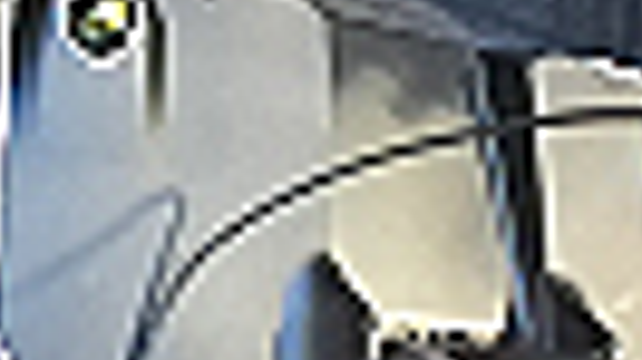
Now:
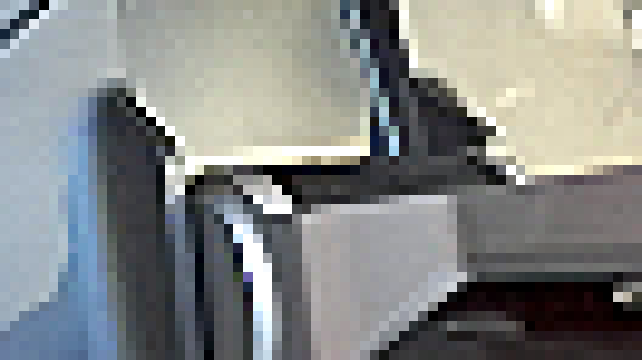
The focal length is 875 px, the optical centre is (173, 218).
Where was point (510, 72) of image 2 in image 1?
[629, 282]
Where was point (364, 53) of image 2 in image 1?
[509, 244]
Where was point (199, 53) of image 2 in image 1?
[382, 228]
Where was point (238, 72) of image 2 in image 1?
[409, 249]
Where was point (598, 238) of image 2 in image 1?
out of view
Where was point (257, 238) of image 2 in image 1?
out of view
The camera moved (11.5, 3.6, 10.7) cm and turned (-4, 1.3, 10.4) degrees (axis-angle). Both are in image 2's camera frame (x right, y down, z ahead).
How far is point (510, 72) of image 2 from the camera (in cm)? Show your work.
In image 1: (629, 282)
Lens distortion: small
With the camera's turn undone = (629, 282) rotated by (4, -1.3, -10.4) degrees = (603, 140)
Parallax in x = 603 − 510 = 93 px
Pixels from centre = 603 − 173 = 430 px
Depth = (focal length × move right − pixels from centre × move ahead) ÷ parallax = (875 × 11.5 − 430 × 10.7) ÷ 93 = (10062.5 − 4601) ÷ 93 = 5461.5 ÷ 93 = 58.7 cm
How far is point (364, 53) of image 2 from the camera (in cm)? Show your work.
In image 1: (509, 244)
Lens distortion: small
With the camera's turn undone = (509, 244) rotated by (4, -1.3, -10.4) degrees = (481, 124)
Parallax in x = 481 − 364 = 117 px
Pixels from centre = 481 − 173 = 308 px
Depth = (focal length × move right − pixels from centre × move ahead) ÷ parallax = (875 × 11.5 − 308 × 10.7) ÷ 117 = (10062.5 − 3295.6) ÷ 117 = 6766.9 ÷ 117 = 57.8 cm
